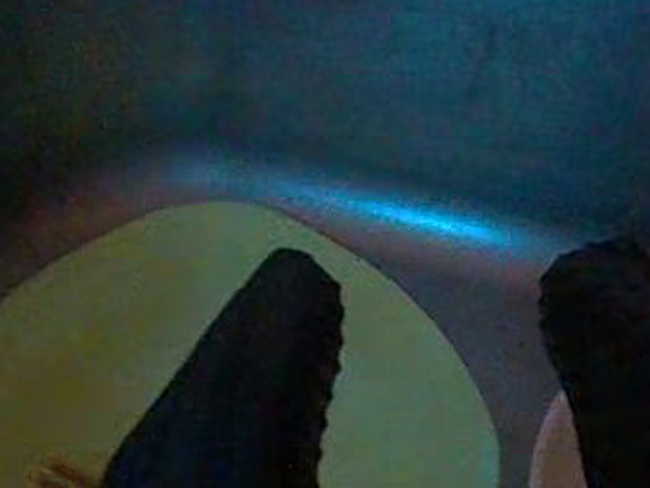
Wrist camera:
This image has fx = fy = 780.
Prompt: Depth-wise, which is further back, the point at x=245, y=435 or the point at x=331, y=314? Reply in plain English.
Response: Of the point at x=245, y=435 and the point at x=331, y=314, the camera is farther from the point at x=331, y=314.

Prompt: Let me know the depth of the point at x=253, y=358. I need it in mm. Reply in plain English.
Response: The distance between the camera and the point at x=253, y=358 comes out to 76 millimetres.

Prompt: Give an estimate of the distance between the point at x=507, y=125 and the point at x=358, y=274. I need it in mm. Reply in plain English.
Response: The vector from the point at x=507, y=125 to the point at x=358, y=274 has a length of 102 millimetres.

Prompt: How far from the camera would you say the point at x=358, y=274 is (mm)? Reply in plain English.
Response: The range from the camera to the point at x=358, y=274 is 376 millimetres.

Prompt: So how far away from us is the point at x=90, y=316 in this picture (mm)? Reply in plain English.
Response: The estimated depth of the point at x=90, y=316 from the camera is 355 millimetres.

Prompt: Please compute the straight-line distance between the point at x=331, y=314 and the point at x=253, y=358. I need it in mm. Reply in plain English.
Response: The distance separating the point at x=331, y=314 and the point at x=253, y=358 is roughly 23 millimetres.

